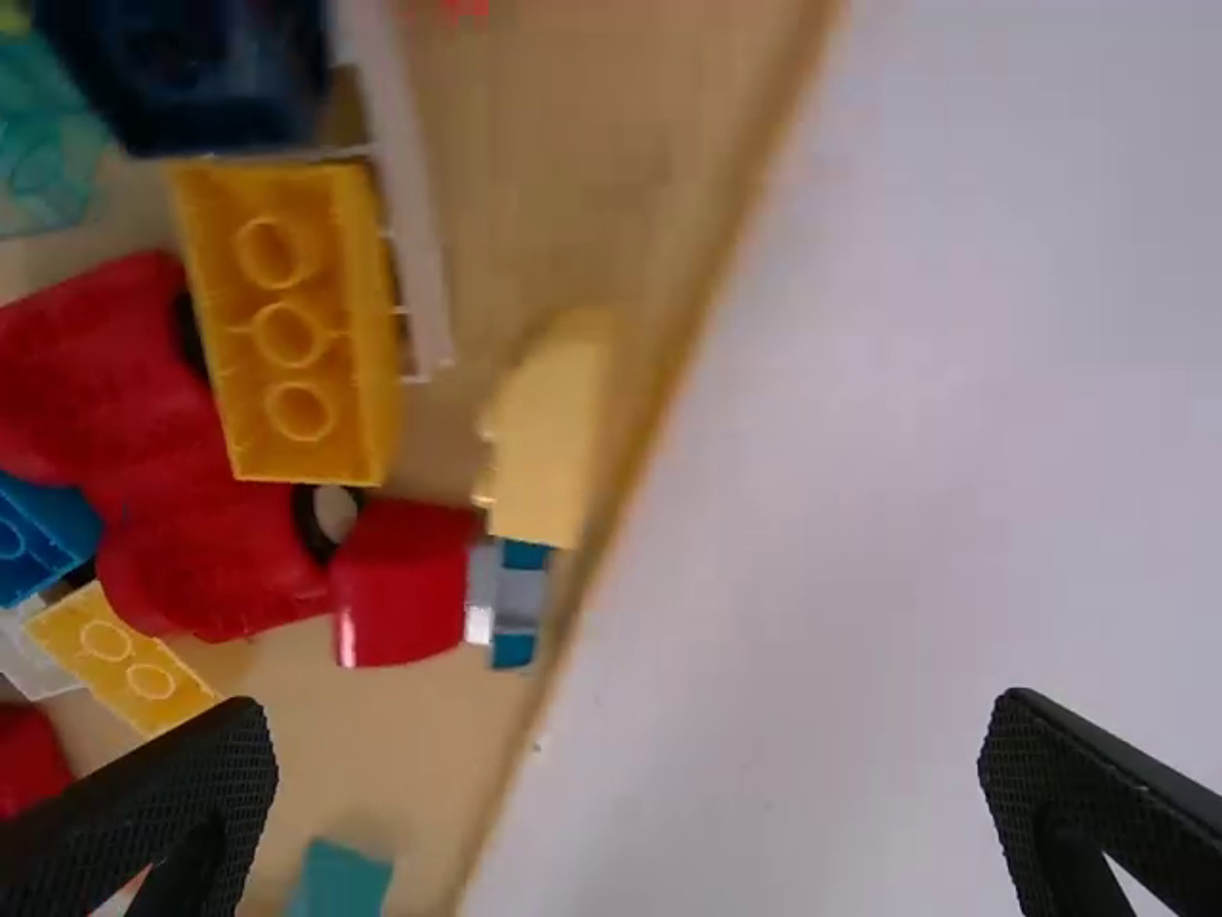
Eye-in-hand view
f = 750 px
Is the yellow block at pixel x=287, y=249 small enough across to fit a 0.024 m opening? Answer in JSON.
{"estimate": false}
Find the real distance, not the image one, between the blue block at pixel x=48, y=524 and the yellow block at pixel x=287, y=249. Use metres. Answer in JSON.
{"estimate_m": 0.104}
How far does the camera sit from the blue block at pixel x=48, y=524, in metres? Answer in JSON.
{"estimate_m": 0.185}
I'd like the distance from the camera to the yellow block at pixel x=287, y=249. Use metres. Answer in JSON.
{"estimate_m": 0.148}
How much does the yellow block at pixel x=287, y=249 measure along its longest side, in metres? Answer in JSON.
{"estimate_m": 0.066}
